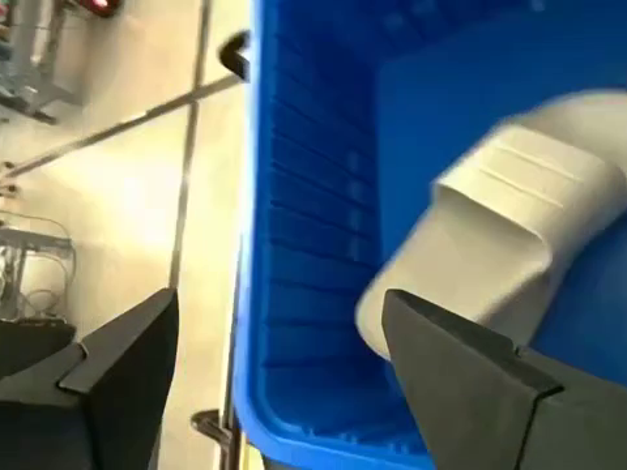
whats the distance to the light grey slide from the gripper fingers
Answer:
267 mm.
